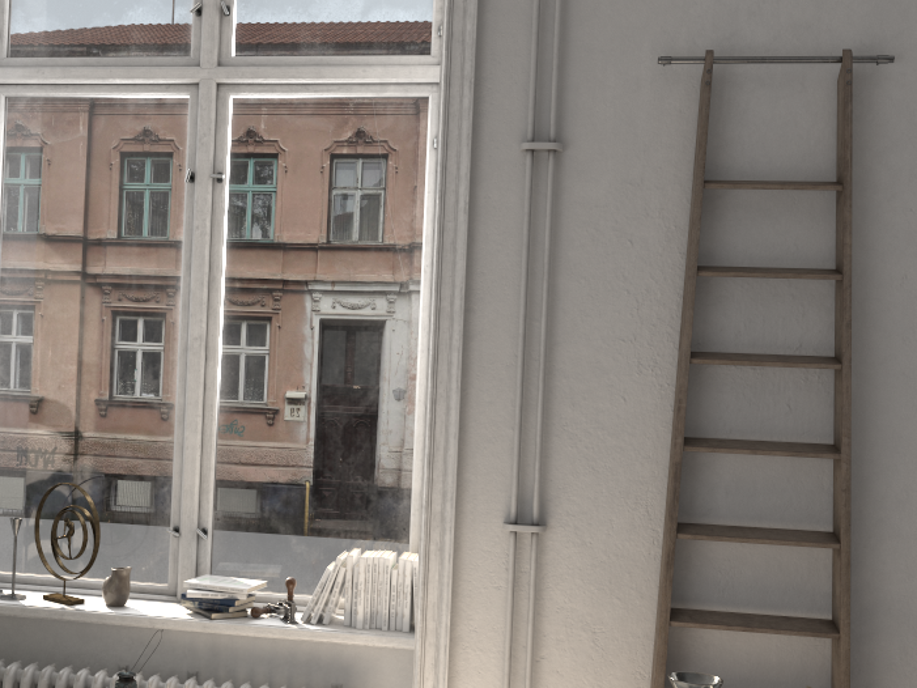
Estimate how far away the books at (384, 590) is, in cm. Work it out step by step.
Opposite edges: (386, 550), (380, 629)
True size ≈ 27.4 cm
Apparent size = √((386 - 380)² + (629 - 550)²) = 79 px
Focal length ≈ 1160 px
Distance = focal length · true size / apparent size = 1160 · 27.4 / 79 = 402.3 cm
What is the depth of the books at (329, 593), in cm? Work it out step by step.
Opposite edges: (347, 552), (322, 624)
True size ≈ 26.6 cm
Apparent size = √((347 - 322)² + (624 - 552)²) = 76 px
Distance = focal length · true size / apparent size = 1160 · 26.6 / 76 = 406.0 cm
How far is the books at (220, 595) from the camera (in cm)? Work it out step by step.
Opposite edges: (185, 593), (247, 594)
True size ≈ 21.9 cm
Apparent size = √((247 - 185)² + (594 - 593)²) = 62 px
Distance = focal length · true size / apparent size = 1160 · 21.9 / 62 = 409.7 cm
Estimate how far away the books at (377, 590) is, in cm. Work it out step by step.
Opposite edges: (378, 551), (377, 629)
True size ≈ 26.9 cm
Apparent size = √((378 - 377)² + (629 - 551)²) = 78 px
Distance = focal length · true size / apparent size = 1160 · 26.9 / 78 = 400.1 cm
